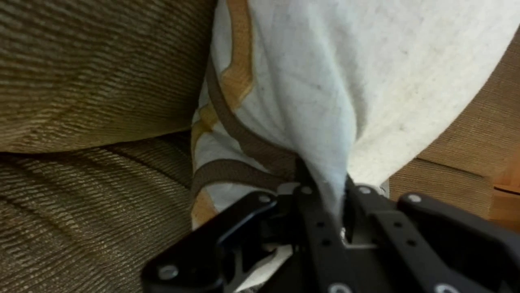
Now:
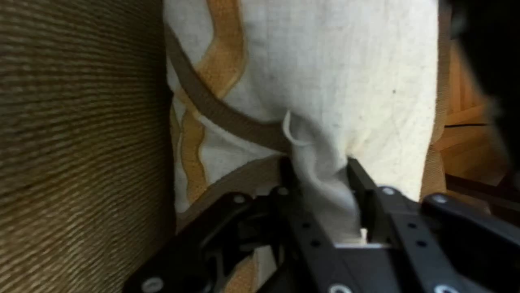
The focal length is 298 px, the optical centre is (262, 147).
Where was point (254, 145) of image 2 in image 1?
moved
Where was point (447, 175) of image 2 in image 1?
hidden
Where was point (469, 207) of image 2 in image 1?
on the gripper
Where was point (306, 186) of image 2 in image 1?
moved
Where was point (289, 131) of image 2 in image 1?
moved
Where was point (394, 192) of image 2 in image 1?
on the gripper
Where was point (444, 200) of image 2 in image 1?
on the gripper
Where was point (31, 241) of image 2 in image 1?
out of view
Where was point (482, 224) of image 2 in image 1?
on the gripper
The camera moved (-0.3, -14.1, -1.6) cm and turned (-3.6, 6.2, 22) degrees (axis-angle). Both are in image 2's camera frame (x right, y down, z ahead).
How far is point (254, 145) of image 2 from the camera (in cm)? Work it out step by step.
In image 1: it moved, so can't triangulate
Depth by eye: about 15.3 cm
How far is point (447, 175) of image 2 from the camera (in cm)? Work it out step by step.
In image 1: hidden, so can't triangulate
Depth by eye: about 145.1 cm
